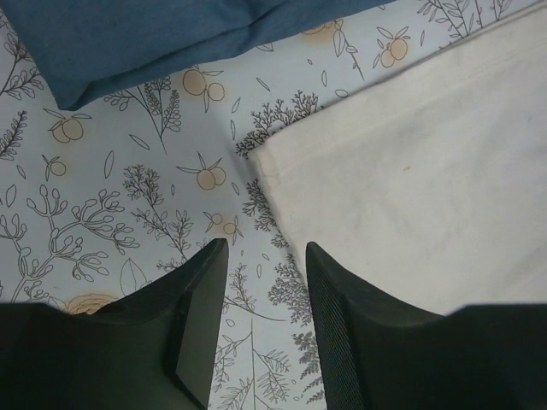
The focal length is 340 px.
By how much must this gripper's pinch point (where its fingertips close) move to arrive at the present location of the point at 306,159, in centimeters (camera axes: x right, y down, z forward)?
(2.2, -4.4, 3.0)

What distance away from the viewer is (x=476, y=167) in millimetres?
206

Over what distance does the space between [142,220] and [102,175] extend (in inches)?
1.16

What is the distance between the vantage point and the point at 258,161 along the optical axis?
16.9cm

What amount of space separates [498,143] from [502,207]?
4.5cm

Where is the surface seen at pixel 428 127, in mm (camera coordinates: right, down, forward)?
(92, -46, 190)

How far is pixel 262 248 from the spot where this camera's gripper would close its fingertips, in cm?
4.5

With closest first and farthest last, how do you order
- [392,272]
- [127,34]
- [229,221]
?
1. [127,34]
2. [229,221]
3. [392,272]

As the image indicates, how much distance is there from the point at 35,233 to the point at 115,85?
87 millimetres

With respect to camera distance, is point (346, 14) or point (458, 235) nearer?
point (346, 14)

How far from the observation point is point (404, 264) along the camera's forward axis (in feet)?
0.720

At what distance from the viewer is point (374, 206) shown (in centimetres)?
20.0

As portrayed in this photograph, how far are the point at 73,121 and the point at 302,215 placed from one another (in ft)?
0.405

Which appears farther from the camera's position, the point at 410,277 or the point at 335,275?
the point at 410,277

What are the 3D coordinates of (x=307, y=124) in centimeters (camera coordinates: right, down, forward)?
(2.1, -4.3, 17.4)

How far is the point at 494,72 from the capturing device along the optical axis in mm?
187

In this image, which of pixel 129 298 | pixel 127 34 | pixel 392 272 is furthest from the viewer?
pixel 392 272

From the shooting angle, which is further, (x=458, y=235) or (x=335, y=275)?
(x=458, y=235)

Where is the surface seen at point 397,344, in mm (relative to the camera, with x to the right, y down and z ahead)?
(18, 19, 47)

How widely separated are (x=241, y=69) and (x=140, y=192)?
7.9 cm

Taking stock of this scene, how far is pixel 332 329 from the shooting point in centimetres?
8.5

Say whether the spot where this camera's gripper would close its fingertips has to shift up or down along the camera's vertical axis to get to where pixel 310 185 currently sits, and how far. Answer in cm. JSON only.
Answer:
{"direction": "up", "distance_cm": 3.0}

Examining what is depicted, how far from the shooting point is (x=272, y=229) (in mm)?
192

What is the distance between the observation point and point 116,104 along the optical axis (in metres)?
0.154

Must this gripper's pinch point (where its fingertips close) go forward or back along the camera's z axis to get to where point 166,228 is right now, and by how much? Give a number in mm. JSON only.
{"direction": "forward", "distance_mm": 29}

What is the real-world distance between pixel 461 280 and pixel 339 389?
20.0 cm

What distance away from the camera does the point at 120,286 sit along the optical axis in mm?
183
